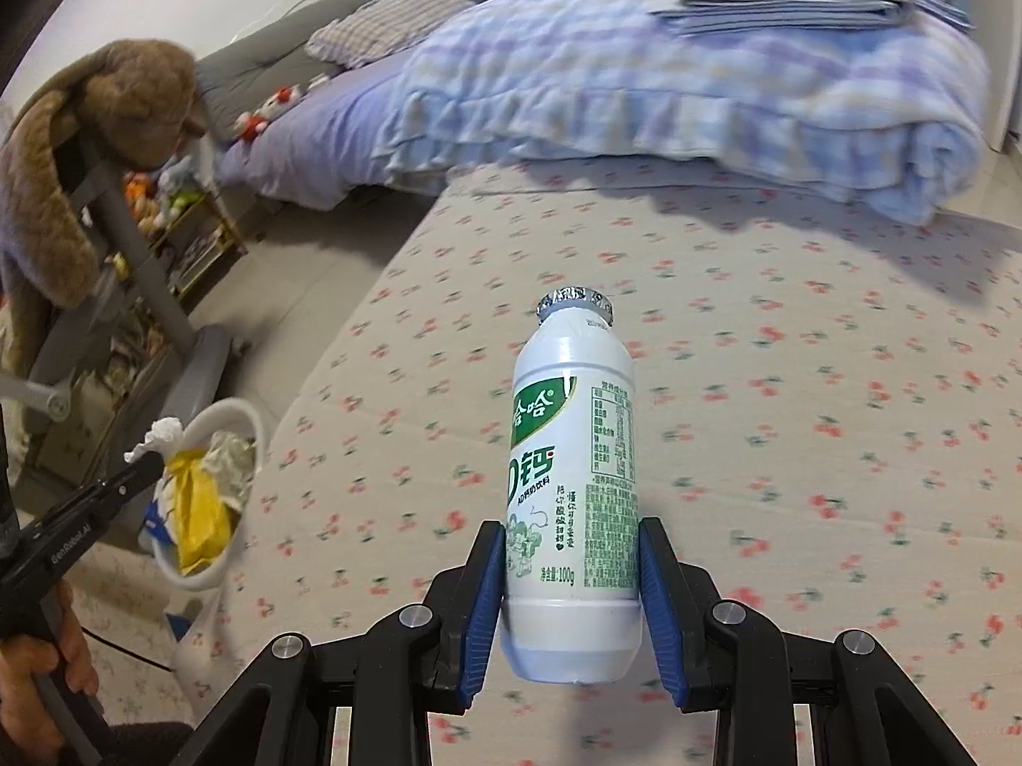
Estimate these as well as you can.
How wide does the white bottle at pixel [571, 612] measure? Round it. 3 centimeters
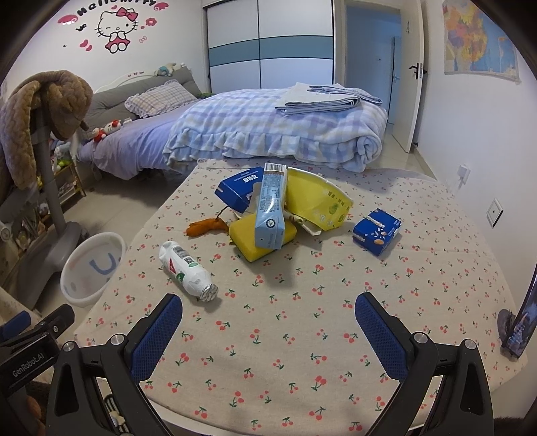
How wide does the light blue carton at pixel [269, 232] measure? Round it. 3 centimeters
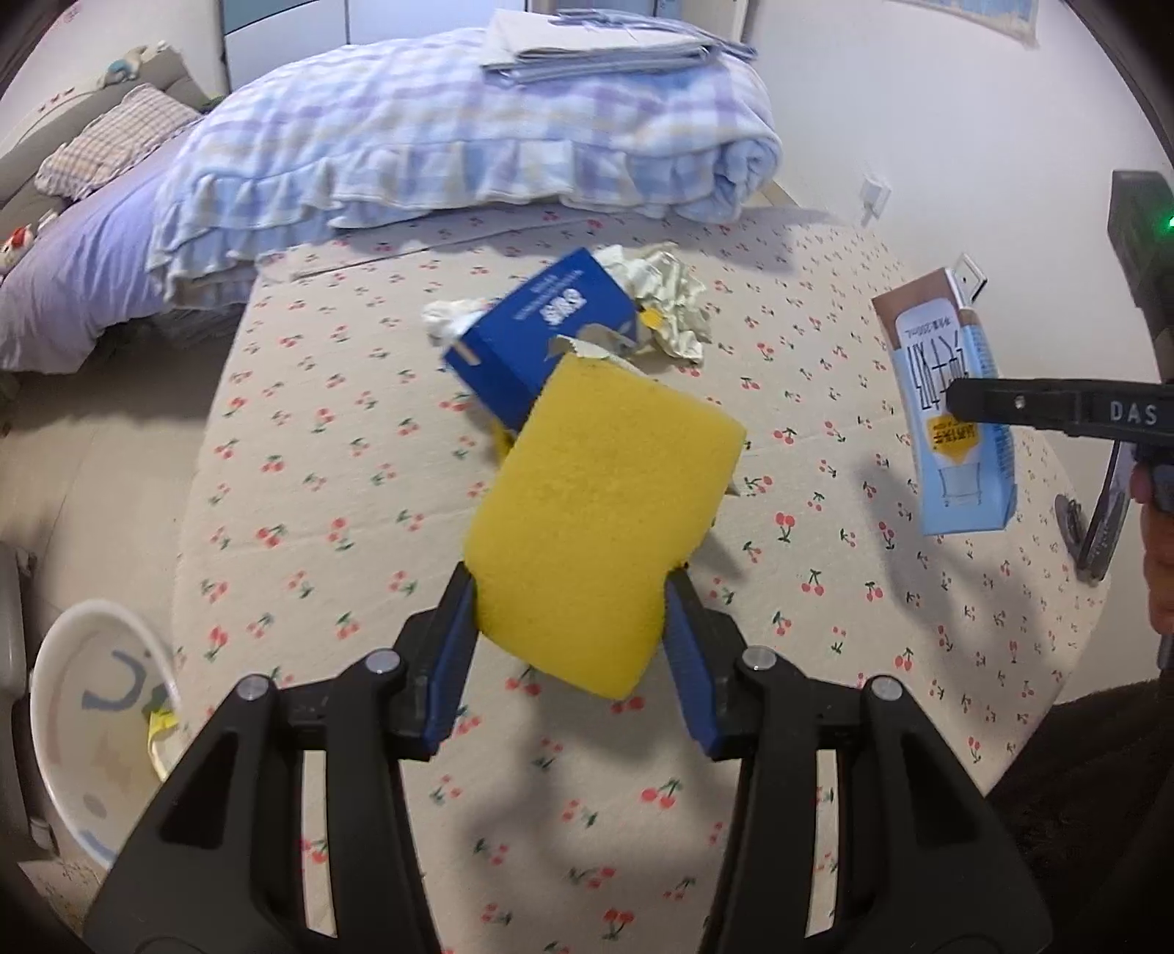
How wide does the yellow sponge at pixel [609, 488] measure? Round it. 5 centimeters
